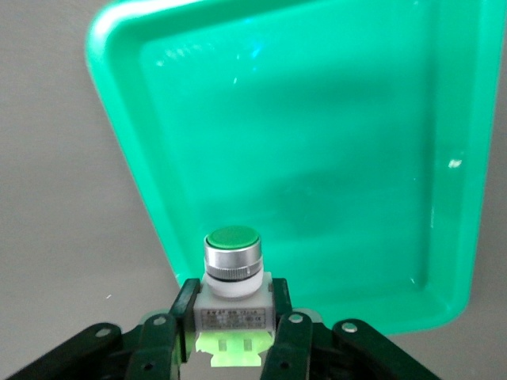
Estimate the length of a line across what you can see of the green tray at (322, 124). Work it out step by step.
Actual size ≈ 27.1 cm
Edge pixels: (130, 166), (486, 166)
Apparent size = 486 − 130 = 356 px
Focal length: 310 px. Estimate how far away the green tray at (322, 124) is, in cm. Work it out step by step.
Distance from the camera = focal length × actual size / apparent size = 310 × 27.1 / 356 = 23.6 cm
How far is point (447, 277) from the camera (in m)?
0.287
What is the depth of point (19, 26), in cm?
21.9
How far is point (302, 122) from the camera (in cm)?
24.7
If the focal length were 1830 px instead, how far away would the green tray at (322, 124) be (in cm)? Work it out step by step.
Distance from the camera = focal length × actual size / apparent size = 1830 × 27.1 / 356 = 139.3 cm
